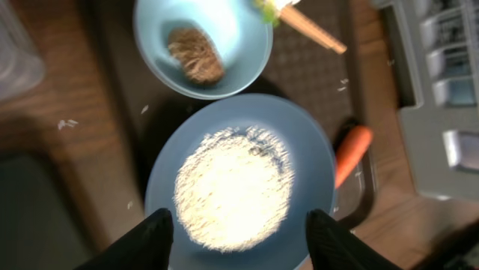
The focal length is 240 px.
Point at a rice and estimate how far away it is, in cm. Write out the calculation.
Position in the image: (233, 183)
Opposite edges: (233, 129), (233, 250)
Size in pixels = 250 - 129 = 121 px
Physical size ≈ 14.3 cm
Distance from the camera = focal length * physical size / size in pixels = 240 * 14.3 / 121 = 28.4 cm
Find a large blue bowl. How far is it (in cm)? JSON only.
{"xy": [228, 19], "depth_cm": 25.5}
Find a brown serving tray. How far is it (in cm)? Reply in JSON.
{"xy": [307, 70], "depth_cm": 30.7}
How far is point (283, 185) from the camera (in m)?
0.303
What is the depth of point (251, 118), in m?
0.270
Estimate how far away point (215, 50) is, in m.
0.238
